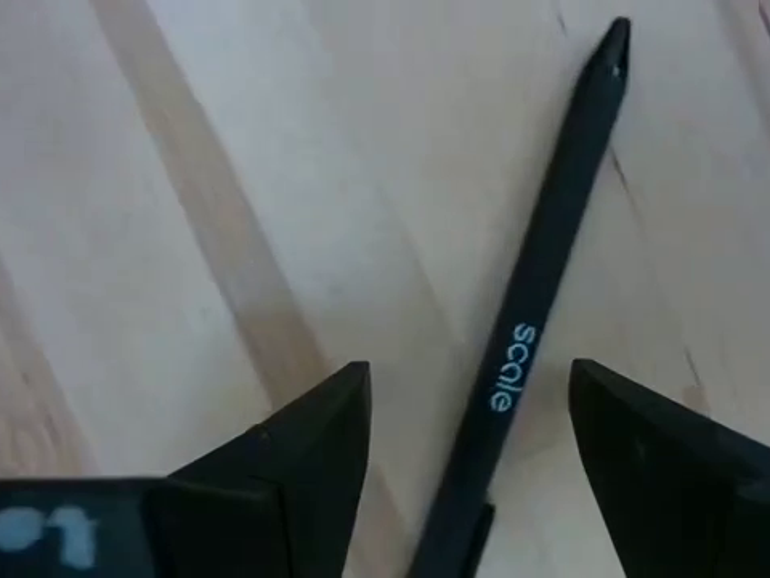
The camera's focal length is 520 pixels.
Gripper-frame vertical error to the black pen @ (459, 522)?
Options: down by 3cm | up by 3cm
down by 3cm
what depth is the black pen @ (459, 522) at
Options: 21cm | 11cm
11cm
